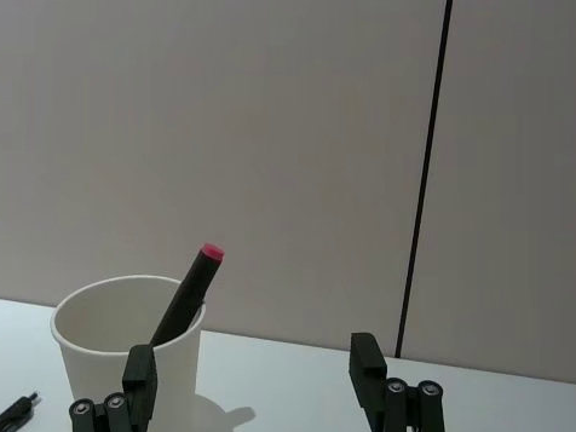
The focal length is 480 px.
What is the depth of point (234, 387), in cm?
38.4
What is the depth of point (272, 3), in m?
0.34
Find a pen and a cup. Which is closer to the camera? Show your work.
Pen: at (189, 295), depth: about 28.0 cm
Cup: at (108, 317), depth: about 31.0 cm
Comparison: 28.0 < 31.0
Answer: pen
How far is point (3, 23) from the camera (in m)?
0.40
